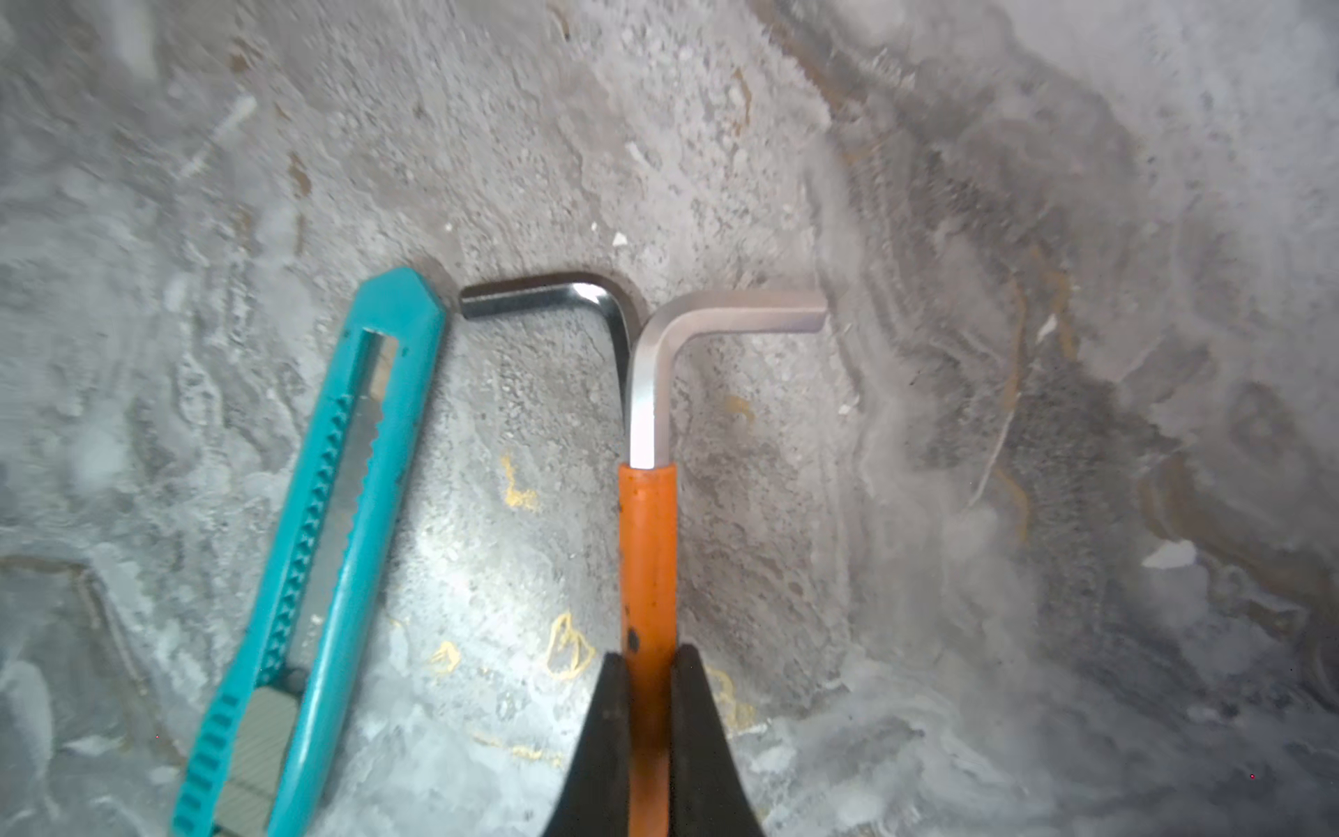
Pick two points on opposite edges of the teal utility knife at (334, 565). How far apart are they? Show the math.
Real size ≈ 2.8 cm
Endpoints: (272, 545), (379, 580)
Size in pixels = sqrt((379 - 272)^2 + (580 - 545)^2) = 113 px
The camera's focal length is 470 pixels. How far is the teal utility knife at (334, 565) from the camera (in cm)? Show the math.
Distance from the camera = focal length * real size / size in pixels = 470 * 2.8 / 113 = 11.6 cm
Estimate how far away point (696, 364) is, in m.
0.123
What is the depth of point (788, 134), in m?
0.122
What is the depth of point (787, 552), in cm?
12.3
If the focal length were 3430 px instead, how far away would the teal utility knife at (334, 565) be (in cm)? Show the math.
Distance from the camera = focal length * real size / size in pixels = 3430 * 2.8 / 113 = 85.0 cm
